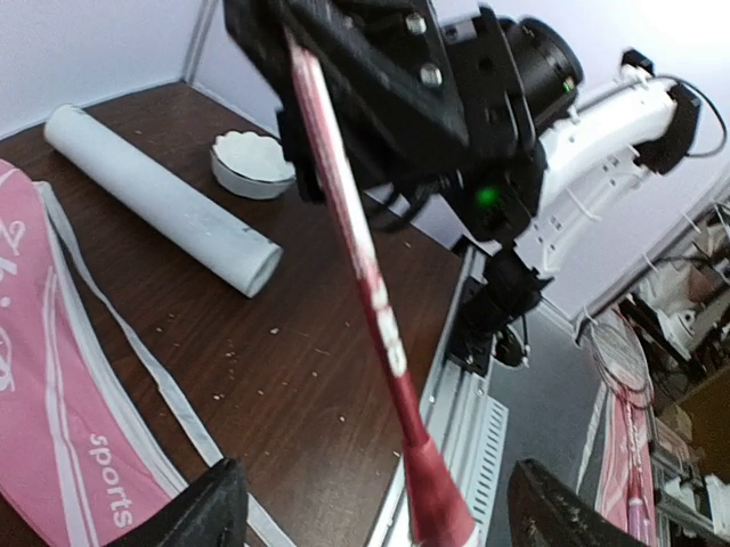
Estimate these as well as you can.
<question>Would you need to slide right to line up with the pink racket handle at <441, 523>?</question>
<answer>Yes.</answer>
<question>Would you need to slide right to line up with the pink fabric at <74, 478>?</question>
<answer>No.</answer>
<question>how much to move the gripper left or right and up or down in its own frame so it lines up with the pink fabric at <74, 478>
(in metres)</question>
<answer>It's 0.220 m to the left and 0.122 m down.</answer>
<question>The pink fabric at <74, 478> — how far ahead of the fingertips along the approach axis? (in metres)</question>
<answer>Close to 0.056 m.</answer>
